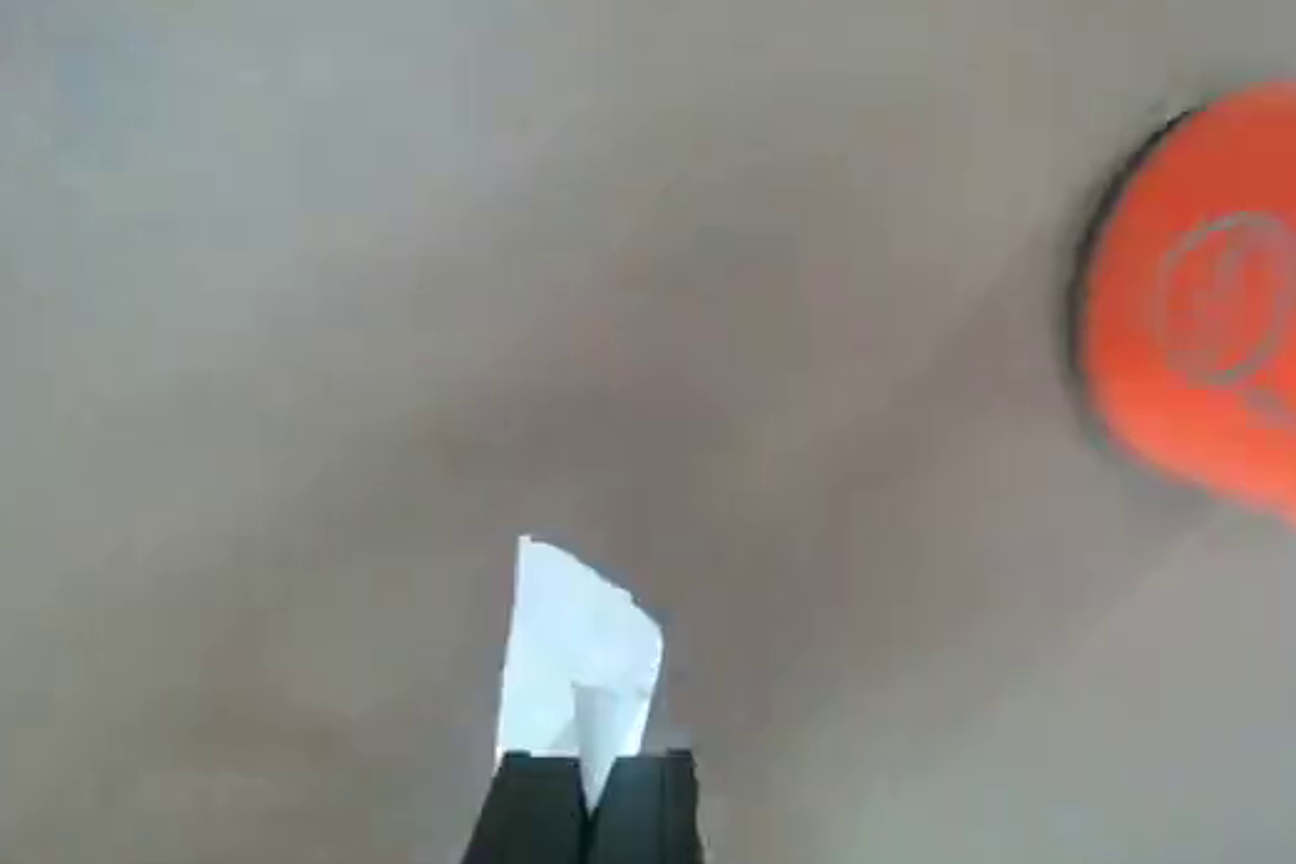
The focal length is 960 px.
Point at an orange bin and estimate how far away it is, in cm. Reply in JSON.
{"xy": [1260, 309], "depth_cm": 34.6}
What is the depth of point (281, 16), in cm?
33.3
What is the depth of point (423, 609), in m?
0.423
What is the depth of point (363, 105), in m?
0.349
